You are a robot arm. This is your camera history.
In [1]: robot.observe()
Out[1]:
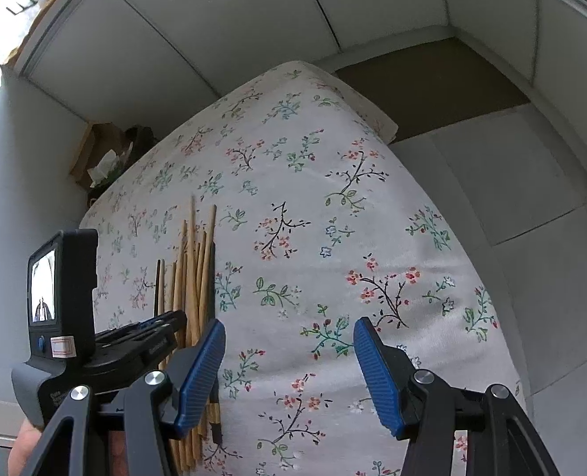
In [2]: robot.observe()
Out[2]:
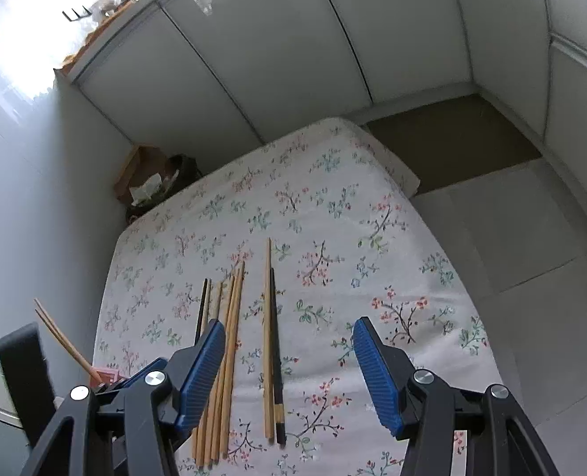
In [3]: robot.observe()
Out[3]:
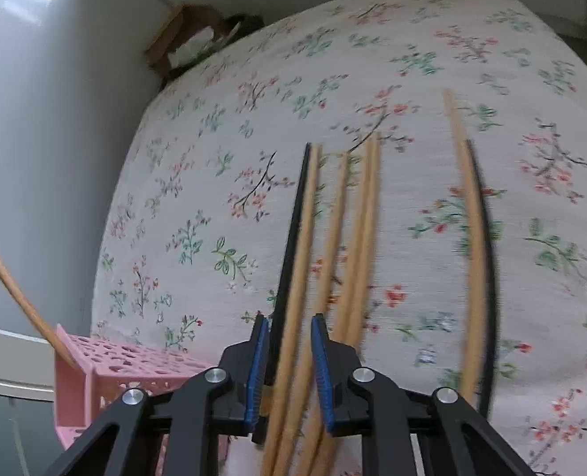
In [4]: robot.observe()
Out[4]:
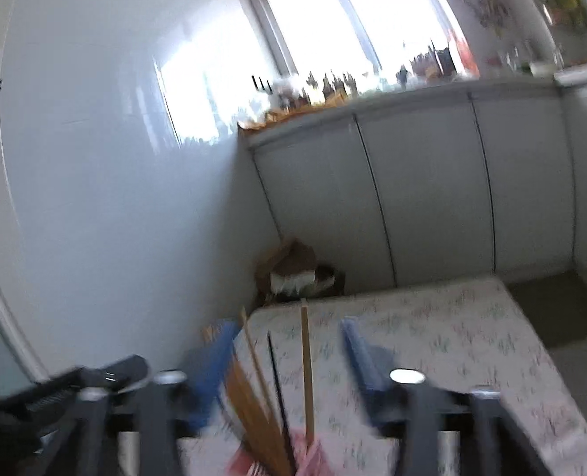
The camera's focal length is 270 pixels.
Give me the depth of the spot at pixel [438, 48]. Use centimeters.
About 104.0 cm.
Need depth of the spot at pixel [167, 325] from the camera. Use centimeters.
About 53.6 cm.
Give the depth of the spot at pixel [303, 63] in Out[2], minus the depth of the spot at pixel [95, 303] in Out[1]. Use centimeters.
34.8 cm.
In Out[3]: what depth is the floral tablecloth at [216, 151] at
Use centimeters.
About 23.7 cm.
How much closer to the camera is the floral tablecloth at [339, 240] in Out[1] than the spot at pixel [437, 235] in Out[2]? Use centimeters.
36.5 cm.
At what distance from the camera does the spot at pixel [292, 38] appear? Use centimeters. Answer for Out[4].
About 139.4 cm.
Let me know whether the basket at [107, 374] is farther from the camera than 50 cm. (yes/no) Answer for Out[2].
No.
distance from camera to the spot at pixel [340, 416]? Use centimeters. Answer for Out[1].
About 16.5 cm.
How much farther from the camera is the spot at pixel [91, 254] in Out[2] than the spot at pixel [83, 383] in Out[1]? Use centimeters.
49.5 cm.
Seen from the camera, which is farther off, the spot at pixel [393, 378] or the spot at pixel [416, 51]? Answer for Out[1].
The spot at pixel [416, 51].
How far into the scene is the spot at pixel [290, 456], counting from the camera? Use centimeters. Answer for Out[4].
About 20.2 cm.
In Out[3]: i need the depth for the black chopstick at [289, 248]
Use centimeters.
About 16.6 cm.
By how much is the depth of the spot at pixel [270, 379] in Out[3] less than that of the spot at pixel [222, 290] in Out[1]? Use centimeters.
11.1 cm.
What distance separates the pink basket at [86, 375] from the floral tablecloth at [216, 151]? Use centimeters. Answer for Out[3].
About 21.0 cm.
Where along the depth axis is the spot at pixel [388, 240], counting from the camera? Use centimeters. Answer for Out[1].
About 20.1 cm.
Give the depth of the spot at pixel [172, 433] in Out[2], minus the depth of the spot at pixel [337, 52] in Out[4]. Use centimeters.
-127.6 cm.
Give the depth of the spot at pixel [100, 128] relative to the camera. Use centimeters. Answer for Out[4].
About 44.0 cm.
